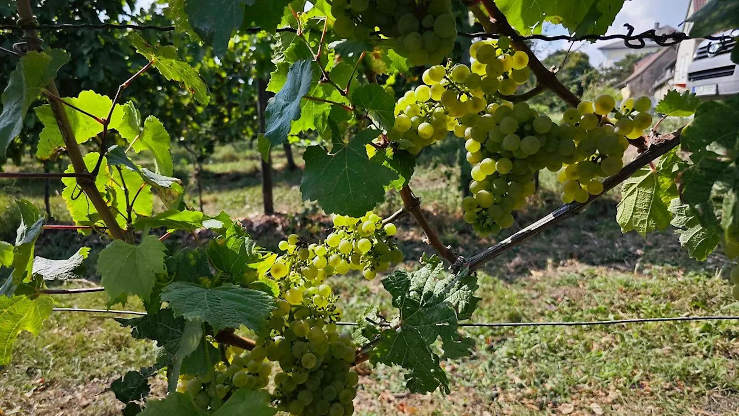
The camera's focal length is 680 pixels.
width of the large green leaf at (427,323) in scene: 8.9 cm
lens-to-grapevine branch at (577,207) distance: 61.3 cm
the green grape bunch at (456,95) overall length: 13.8 cm
deeper object, the large green leaf at (427,323) vs the green grape bunch at (456,95): the large green leaf
